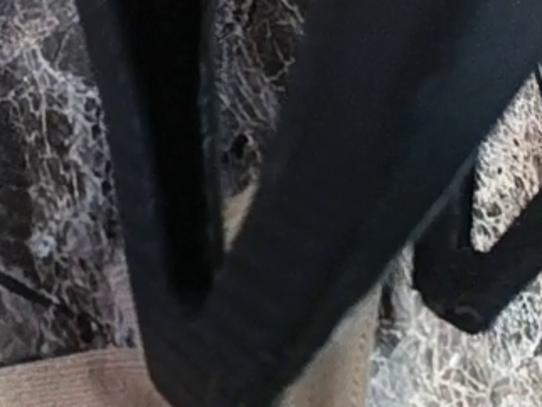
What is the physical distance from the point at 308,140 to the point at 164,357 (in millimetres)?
37

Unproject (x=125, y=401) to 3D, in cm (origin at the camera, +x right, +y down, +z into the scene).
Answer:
(-2.6, 3.4, 9.5)

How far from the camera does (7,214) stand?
0.098 m

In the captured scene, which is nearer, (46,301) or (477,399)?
(46,301)

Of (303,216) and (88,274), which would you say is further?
(88,274)

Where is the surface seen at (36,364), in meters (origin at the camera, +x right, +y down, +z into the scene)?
(-0.041, 0.027, 0.092)

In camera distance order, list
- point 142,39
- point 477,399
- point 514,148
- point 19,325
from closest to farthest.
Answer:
point 142,39, point 19,325, point 477,399, point 514,148

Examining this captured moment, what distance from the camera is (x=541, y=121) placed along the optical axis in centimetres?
15.6

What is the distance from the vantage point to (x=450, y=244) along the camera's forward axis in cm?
10.2

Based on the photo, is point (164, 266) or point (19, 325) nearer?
point (164, 266)

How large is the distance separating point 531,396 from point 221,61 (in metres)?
0.110

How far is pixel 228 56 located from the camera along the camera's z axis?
0.405 ft

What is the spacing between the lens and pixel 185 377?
6.5 cm

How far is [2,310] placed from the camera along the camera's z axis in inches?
3.68

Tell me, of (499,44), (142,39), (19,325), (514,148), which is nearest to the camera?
(499,44)

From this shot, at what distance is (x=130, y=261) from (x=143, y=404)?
41 mm

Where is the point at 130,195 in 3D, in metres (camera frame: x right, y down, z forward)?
(-0.016, -0.001, 0.064)

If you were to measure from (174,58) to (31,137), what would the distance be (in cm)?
5.5

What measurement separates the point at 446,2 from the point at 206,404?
0.050 metres

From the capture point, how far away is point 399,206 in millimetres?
42

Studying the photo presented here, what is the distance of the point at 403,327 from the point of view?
0.121 meters

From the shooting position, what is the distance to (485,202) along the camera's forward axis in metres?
0.139
